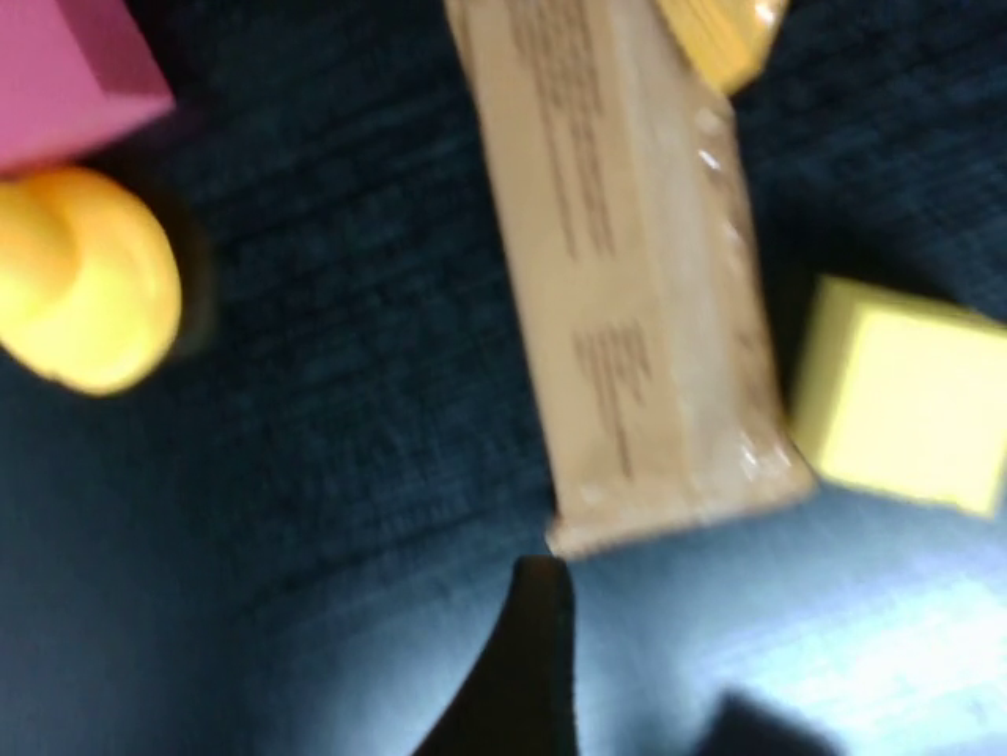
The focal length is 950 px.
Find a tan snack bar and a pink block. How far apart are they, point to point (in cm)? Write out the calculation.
Tan snack bar: pixel (630, 268), depth: about 20.1 cm
Pink block: pixel (65, 71), depth: about 18.8 cm
Difference in the image plane: about 11.9 cm
Depth difference = 20.1 - 18.8 = 1.3 cm
Total distance = sqrt(difference in the image plane^2 + depth difference^2) = sqrt(11.9^2 + 1.3^2) = 12.0 cm
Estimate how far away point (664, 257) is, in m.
0.20
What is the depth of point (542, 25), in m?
0.19
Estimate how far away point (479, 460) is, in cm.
22.8
